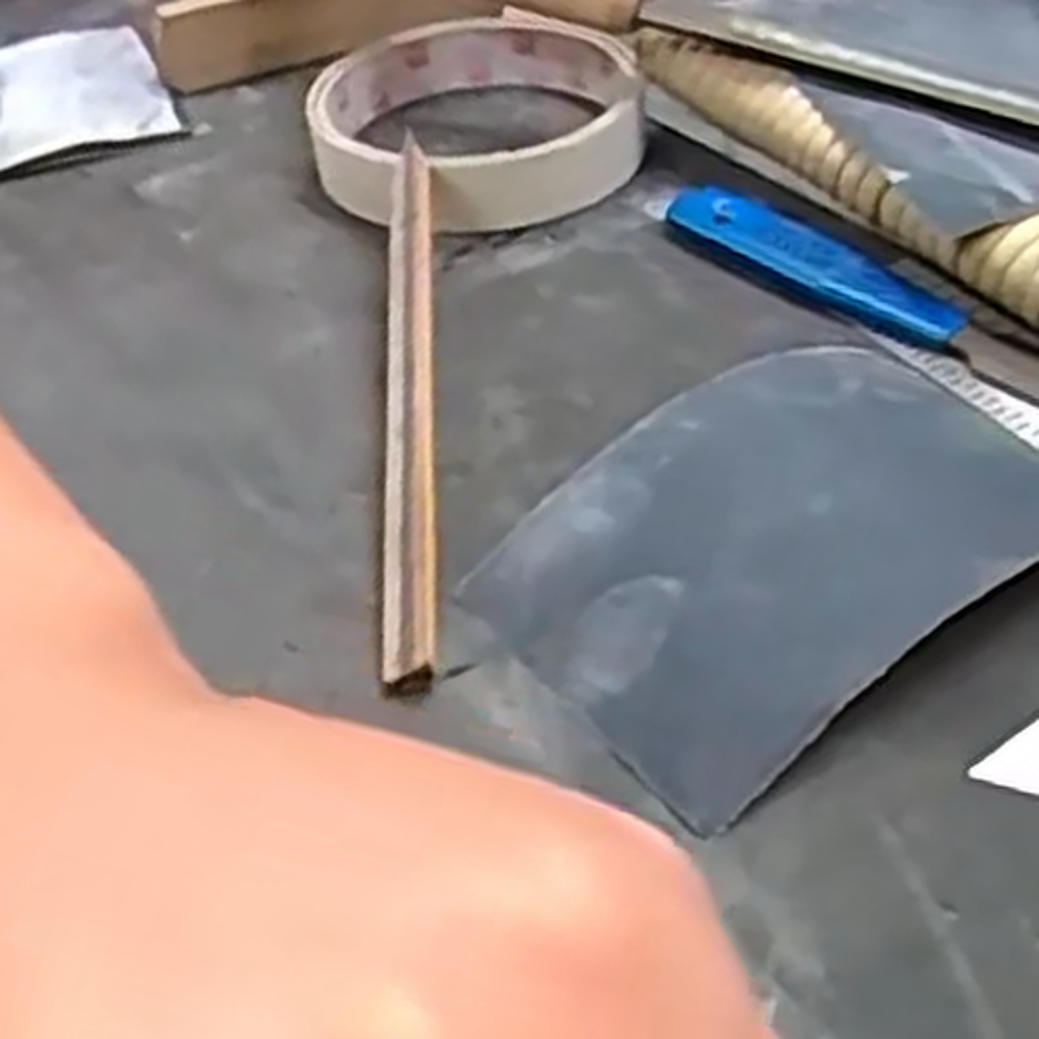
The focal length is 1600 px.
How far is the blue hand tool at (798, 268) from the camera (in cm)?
36.2
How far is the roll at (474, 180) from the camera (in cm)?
41.1
